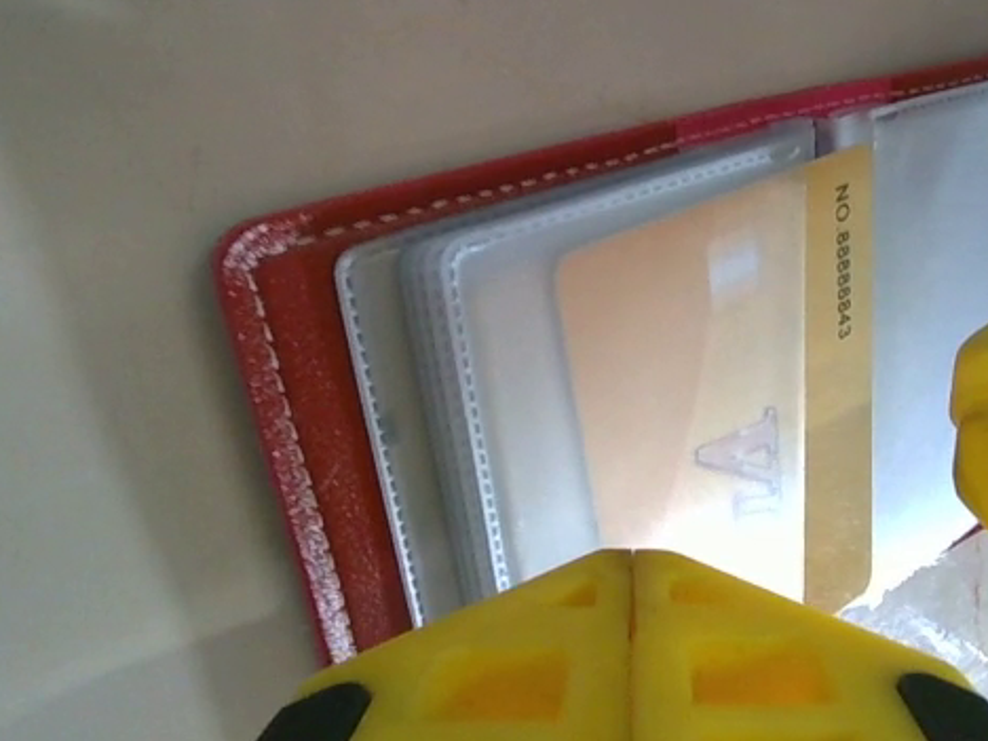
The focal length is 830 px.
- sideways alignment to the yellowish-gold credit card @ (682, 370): 0.007 m right
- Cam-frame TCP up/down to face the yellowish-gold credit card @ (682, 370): up
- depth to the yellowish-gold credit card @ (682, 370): 0.110 m
